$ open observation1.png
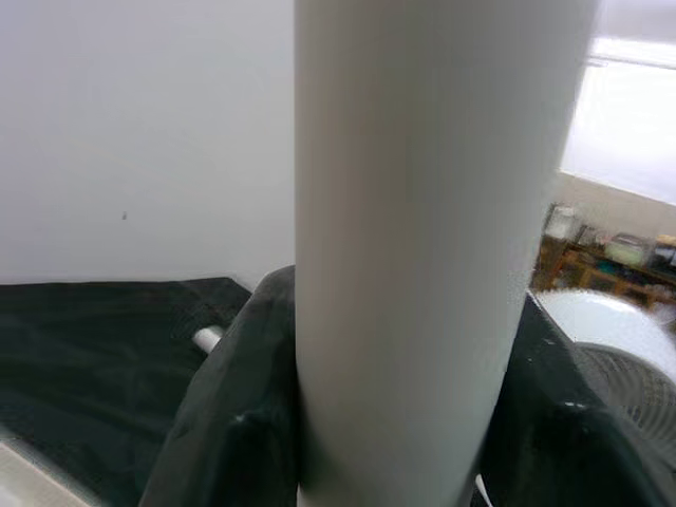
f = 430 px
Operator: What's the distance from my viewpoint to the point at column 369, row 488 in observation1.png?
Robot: That's 0.061 m.
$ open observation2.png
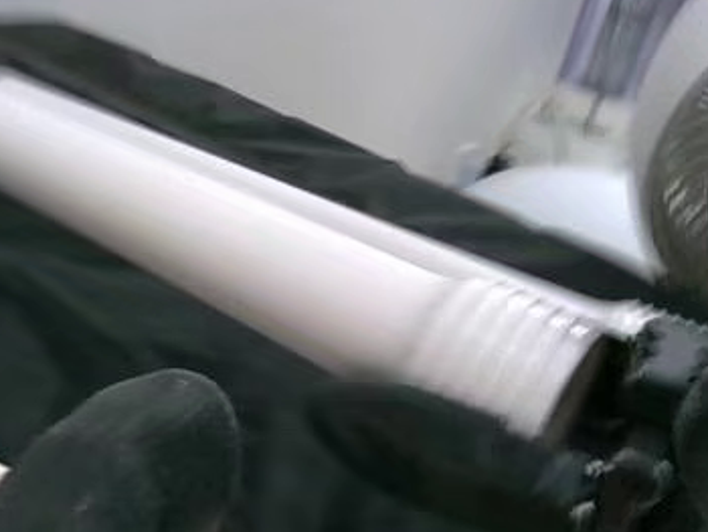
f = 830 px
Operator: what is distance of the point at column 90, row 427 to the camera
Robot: 0.076 m, roughly.
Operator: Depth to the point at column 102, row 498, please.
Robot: It's about 0.065 m away.
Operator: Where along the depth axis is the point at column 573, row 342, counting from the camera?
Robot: About 0.167 m.
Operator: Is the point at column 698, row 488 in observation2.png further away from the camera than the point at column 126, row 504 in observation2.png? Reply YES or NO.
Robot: YES
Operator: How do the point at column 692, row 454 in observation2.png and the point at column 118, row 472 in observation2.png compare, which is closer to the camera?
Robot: I'd say the point at column 118, row 472 in observation2.png.
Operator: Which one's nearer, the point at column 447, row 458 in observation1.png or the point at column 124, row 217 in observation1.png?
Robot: the point at column 447, row 458 in observation1.png
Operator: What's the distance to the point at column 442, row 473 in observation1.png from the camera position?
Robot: 0.061 m from the camera.
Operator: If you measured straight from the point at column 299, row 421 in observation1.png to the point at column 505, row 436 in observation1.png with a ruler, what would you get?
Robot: Just about 0.030 m.
